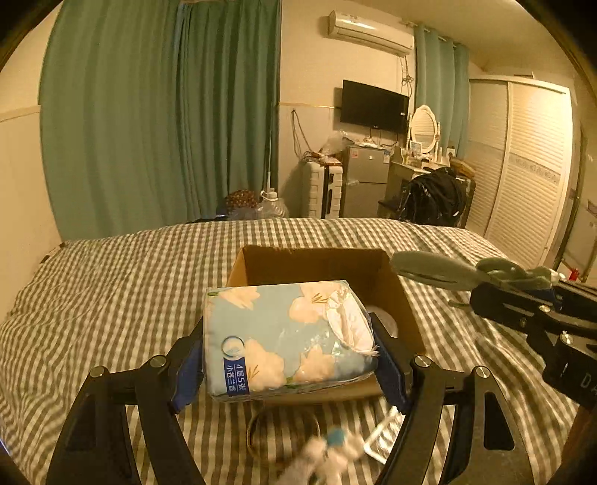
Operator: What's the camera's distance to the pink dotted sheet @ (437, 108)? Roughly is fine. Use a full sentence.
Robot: I don't see a pink dotted sheet.
Operator: Point to an open cardboard box, then give the depth in millimetres.
Robot: (317, 261), 338 millimetres
Operator: Quick one: the point at (159, 170) or the point at (158, 344), which is farther out from the camera? Use a full sentence.
Robot: Of the two, the point at (158, 344) and the point at (159, 170), the farther is the point at (159, 170).
